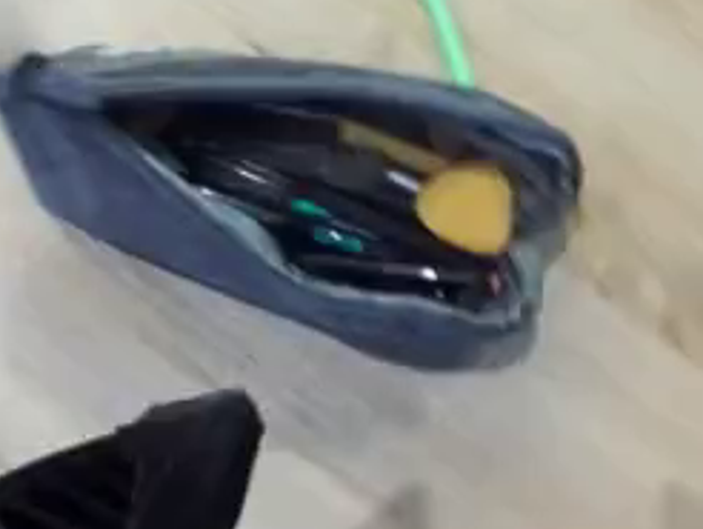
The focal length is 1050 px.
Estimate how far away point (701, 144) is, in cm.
48.9
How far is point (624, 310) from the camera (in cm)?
47.3
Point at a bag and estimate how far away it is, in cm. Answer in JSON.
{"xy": [78, 98], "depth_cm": 37.3}
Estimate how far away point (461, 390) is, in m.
0.461
